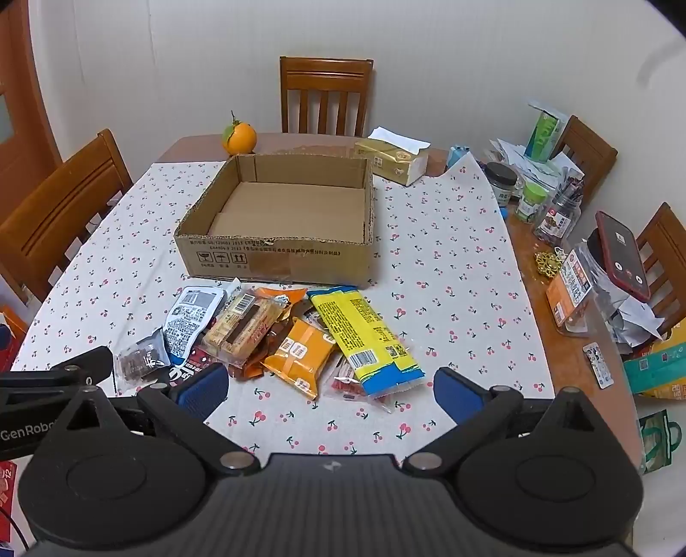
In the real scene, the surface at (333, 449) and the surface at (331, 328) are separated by 13.0 centimeters, point to point.
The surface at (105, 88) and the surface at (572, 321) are 207.9 centimeters apart.
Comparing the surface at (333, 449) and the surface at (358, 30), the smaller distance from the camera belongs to the surface at (333, 449).
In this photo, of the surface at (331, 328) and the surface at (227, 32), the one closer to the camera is the surface at (331, 328).
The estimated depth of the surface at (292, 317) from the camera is 36.4 centimeters.
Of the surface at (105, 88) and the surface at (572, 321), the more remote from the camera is the surface at (105, 88).
